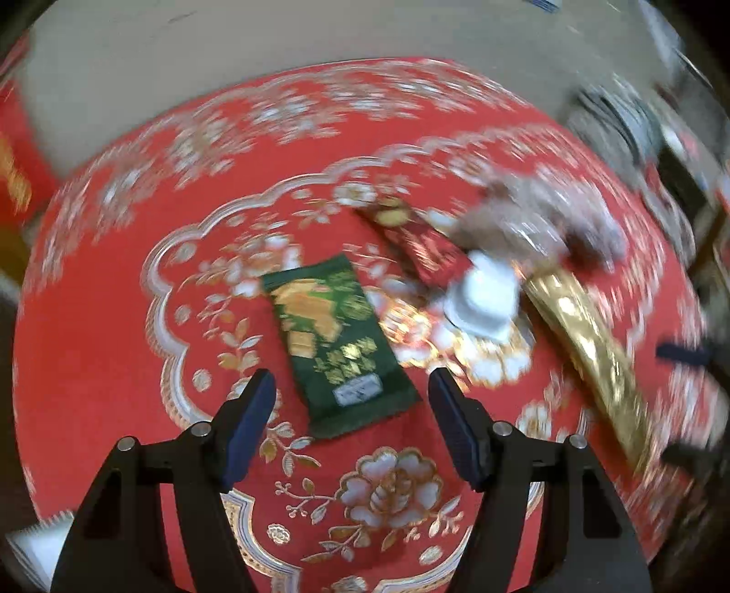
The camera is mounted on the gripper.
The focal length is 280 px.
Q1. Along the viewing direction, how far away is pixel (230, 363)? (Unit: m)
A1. 0.140 meters

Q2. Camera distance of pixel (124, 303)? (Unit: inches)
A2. 6.0 inches

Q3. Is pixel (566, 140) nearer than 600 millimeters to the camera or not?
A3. yes

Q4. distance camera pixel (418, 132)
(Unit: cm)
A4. 25.0 centimeters

